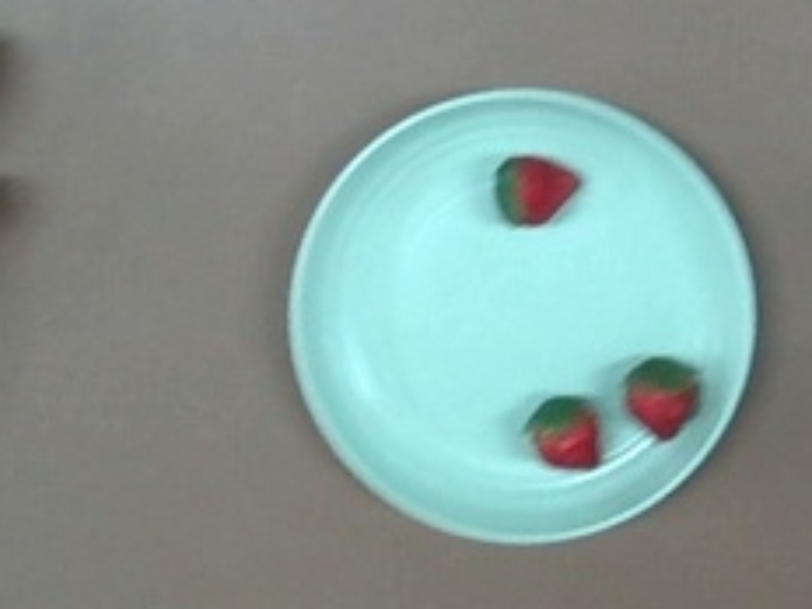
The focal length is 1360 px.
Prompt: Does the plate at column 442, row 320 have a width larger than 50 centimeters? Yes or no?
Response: No.

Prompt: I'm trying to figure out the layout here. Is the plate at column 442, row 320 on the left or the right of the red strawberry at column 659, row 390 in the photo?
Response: left

